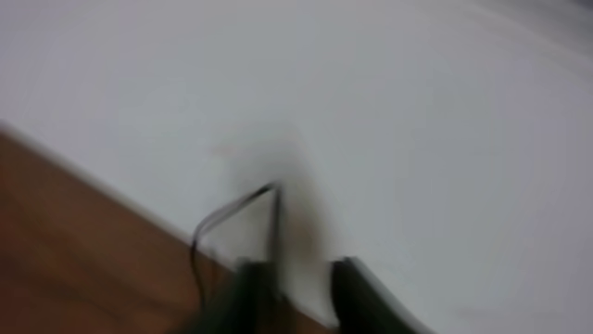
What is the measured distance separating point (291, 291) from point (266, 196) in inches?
5.18

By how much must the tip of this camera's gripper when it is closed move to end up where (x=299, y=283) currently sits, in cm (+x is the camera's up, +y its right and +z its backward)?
(-9.6, 0.2, -24.3)

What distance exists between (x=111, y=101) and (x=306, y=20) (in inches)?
8.90

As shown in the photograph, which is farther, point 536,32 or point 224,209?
point 224,209

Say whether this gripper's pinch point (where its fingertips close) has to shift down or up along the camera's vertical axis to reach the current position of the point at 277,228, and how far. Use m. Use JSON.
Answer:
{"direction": "down", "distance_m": 0.029}

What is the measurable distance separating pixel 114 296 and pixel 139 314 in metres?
0.03

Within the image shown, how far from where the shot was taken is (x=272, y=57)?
21.5 centimetres

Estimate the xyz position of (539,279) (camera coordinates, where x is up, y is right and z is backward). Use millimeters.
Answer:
(-86, 186, -230)

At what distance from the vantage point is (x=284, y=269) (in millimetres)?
334

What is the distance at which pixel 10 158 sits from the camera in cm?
38.4

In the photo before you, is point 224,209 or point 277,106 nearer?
point 277,106

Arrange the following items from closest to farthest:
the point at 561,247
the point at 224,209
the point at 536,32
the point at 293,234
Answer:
the point at 536,32, the point at 561,247, the point at 293,234, the point at 224,209

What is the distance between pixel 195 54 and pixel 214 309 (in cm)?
22.0

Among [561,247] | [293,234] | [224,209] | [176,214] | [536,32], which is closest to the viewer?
[536,32]

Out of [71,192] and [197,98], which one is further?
[71,192]

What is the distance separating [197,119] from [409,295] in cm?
26.1

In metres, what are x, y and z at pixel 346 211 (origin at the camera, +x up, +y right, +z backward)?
(-0.038, 0.042, -0.264)

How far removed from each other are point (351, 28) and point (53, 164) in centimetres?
42.6

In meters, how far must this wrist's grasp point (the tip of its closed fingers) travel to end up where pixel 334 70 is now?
0.15

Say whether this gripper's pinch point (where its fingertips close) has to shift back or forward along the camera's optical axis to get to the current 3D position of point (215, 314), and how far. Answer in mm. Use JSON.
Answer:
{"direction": "back", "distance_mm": 34}

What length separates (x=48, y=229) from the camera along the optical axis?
340 millimetres

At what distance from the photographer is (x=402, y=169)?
0.733 ft

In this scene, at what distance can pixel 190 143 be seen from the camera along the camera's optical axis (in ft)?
0.96

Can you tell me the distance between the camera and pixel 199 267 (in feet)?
1.22

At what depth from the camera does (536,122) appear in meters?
0.17

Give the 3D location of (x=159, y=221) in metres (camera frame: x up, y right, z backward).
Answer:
(-0.070, -0.181, -0.390)

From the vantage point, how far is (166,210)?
14.58 inches
